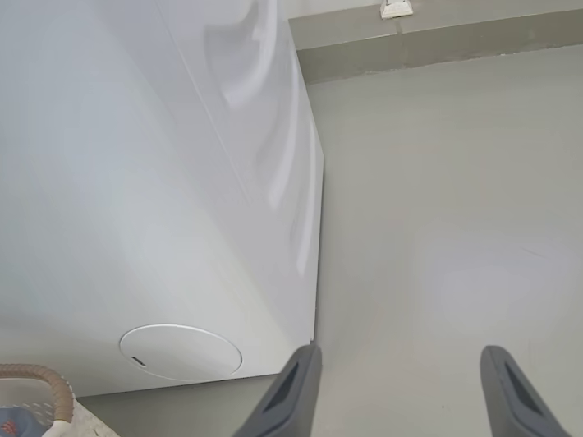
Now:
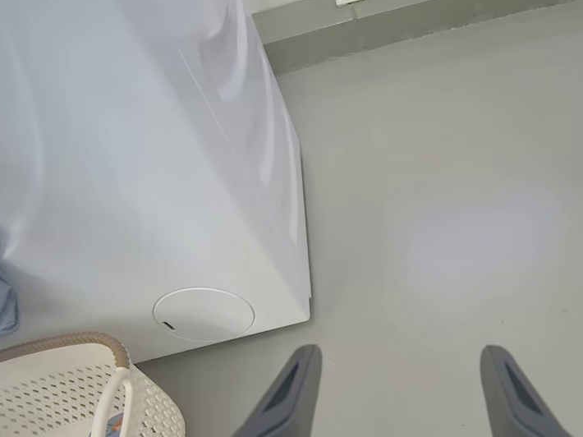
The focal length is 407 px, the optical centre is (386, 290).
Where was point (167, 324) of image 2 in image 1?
[136, 358]
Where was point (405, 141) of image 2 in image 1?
[439, 170]
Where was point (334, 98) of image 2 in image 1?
[367, 115]
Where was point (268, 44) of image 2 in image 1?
[302, 51]
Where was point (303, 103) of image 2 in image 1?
[333, 116]
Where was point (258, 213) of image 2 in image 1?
[256, 243]
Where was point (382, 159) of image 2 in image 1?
[412, 187]
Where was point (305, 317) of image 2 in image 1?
hidden
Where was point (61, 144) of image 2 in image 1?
[1, 137]
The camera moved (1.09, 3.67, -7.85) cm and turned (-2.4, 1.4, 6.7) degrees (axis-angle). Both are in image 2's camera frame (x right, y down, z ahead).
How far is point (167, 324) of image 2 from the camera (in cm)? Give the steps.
Same point in image 1: (136, 358)
Lens distortion: small
With the camera's turn undone = (136, 358) rotated by (2.4, -1.4, -6.7) degrees = (133, 371)
Disparity in y = 371 - 324 = 47 px
Pixels from centre = 371 - 290 = 81 px
Depth = (focal length · move down - pixels from centre · move ahead) / disparity = (407 · 3.67 - 81 · (-7.85)) / 47 = (1493.69 - (-635.85)) / 47 = 2129.54 / 47 = 45.3 cm
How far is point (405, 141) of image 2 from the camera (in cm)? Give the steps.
Same point in image 1: (439, 170)
Lens distortion: small
With the camera's turn undone = (439, 170) rotated by (2.4, -1.4, -6.7) degrees = (414, 147)
Disparity in x = 414 - 405 = 9 px, too small to triangulate
Depth by eye ≈ 69.7 cm
